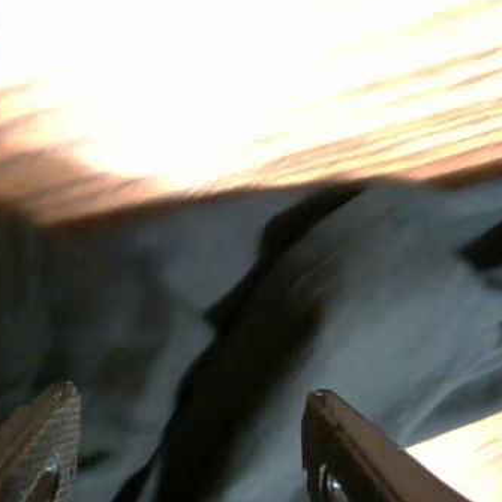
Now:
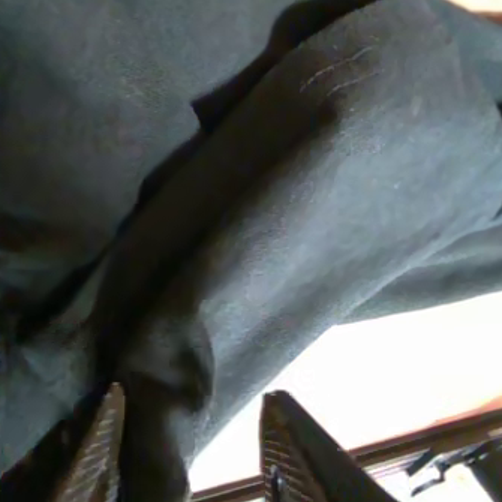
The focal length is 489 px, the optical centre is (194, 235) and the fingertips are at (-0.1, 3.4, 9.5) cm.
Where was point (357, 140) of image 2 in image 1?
[339, 334]
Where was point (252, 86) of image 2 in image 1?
[252, 291]
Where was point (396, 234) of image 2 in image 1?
[403, 388]
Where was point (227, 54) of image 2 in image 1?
[227, 271]
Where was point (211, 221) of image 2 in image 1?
[227, 424]
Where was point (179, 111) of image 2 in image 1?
[197, 324]
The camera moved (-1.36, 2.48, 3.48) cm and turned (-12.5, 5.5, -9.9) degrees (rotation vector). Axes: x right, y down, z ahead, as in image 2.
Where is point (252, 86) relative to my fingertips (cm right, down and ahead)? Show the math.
Same point in image 1: (252, 291)
Lens distortion: small
With the camera's turn undone = (252, 291) rotated by (12.5, -5.5, 9.9) degrees = (204, 189)
Shift in y = 189 - 86 = 103 px
Pixels from centre = 189 - 235 = -46 px
Depth = (focal length * move down - pixels from centre * move ahead) / shift = (489 * 2.48 - (-46) * 3.48) / 103 = (1212.72 - (-160.08)) / 103 = 1372.8 / 103 = 13.3 cm
Right of the camera = (x - centre x) * depth / focal length = (252 - 194) * 13.3 / 489 = 1.6 cm
Down from the camera = (y - centre y) * depth / focal length = (86 - 235) * 13.3 / 489 = -4.1 cm
Offset = (right, down, depth) - fingertips = (1.6, -4.1, 13.3) - (-0.1, 3.4, 9.5) = (1.7, -7.5, 3.8) cm
Would the fingertips close on that exact spot? no
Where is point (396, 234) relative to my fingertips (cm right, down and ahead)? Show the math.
Same point in image 1: (403, 388)
Lens distortion: small
With the camera's turn undone = (403, 388) rotated by (12.5, -5.5, 9.9) degrees = (323, 301)
Shift in x = 323 - 396 = -73 px
Pixels from centre = 323 - 194 = 129 px
Depth = (focal length * move right - pixels from centre * move ahead) / shift = (489 * (-1.36) - 129 * 3.48) / (-73) = (-665.04 - 448.92) / (-73) = -1113.96 / (-73) = 15.3 cm
Right of the camera = (x - centre x) * depth / focal length = (396 - 194) * 15.3 / 489 = 6.3 cm
Down from the camera = (y - centre y) * depth / focal length = (234 - 235) * 15.3 / 489 = 0.0 cm
Offset = (right, down, depth) - fingertips = (6.3, 0.0, 15.3) - (-0.1, 3.4, 9.5) = (6.4, -3.4, 5.8) cm
Would the fingertips close on that exact spot? no
